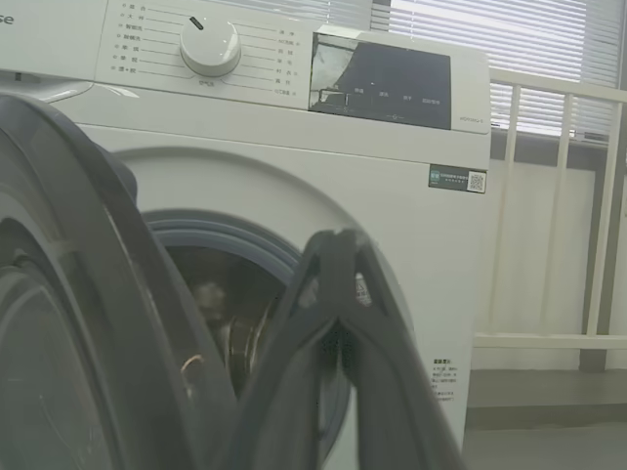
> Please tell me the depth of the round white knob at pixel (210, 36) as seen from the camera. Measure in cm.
~43.9 cm
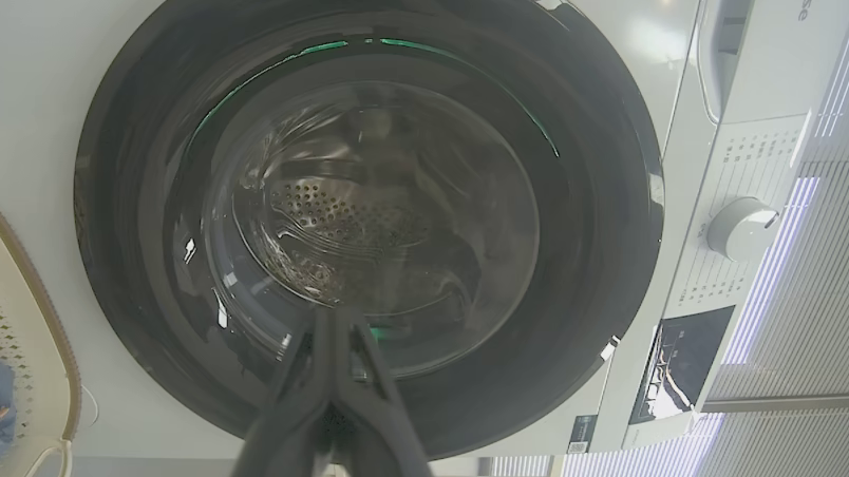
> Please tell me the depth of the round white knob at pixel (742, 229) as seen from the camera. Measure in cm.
~43.6 cm
